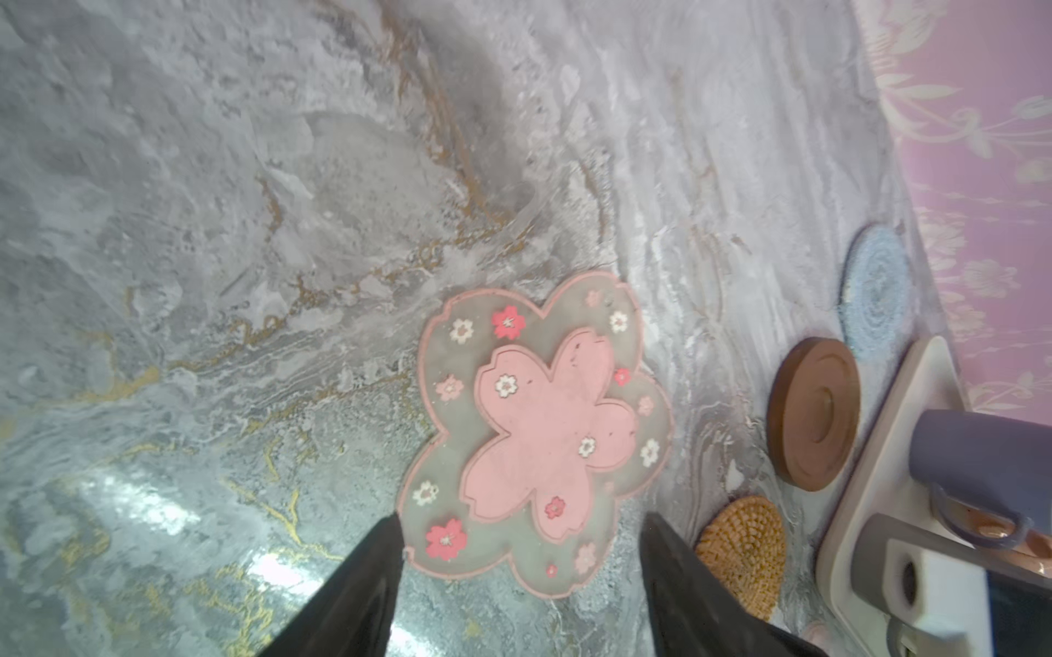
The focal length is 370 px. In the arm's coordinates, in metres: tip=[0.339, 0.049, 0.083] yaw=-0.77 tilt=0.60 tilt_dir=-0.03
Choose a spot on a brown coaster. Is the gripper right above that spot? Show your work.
Brown coaster: at (816, 393)
Where the gripper would land: (442, 438)
Offset right in the picture ≈ 0.284 m
Offset up in the picture ≈ -0.014 m (as if seen from straight overhead; perspective puts the point's pixel above the landing spot)
Picture right, in the arm's axes = (cos(yaw), sin(yaw)) = (cos(-0.77), sin(-0.77)) = (0.718, -0.696)
Picture up, in the arm's axes = (-sin(yaw), cos(yaw)) = (0.696, 0.718)
Move = offset right × picture right + offset up × picture up = 0.284 × (0.718, -0.696) + (-0.014) × (0.696, 0.718) = (0.194, -0.208) m
Target = tip + move = (0.339, 0.049) + (0.194, -0.208) = (0.533, -0.159) m
Length of the move = √(0.194² + (-0.208)²) = 0.284 m
Lined up (within 0.02 m)? 0.284 ≥ 0.02, so no
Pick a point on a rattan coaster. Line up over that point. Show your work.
Rattan coaster: at (739, 548)
Where the gripper would land: (442, 438)
Offset right in the picture ≈ 0.202 m
Offset up in the picture ≈ -0.106 m
Picture right, in the arm's axes = (cos(yaw), sin(yaw)) = (cos(-0.77), sin(-0.77)) = (0.718, -0.696)
Picture up, in the arm's axes = (-sin(yaw), cos(yaw)) = (0.696, 0.718)
Move = offset right × picture right + offset up × picture up = 0.202 × (0.718, -0.696) + (-0.106) × (0.696, 0.718) = (0.071, -0.217) m
Target = tip + move = (0.339, 0.049) + (0.071, -0.217) = (0.410, -0.168) m
Length of the move = √(0.071² + (-0.217)²) = 0.228 m
Already lined up (within 0.02 m)? 0.228 ≥ 0.02, so no
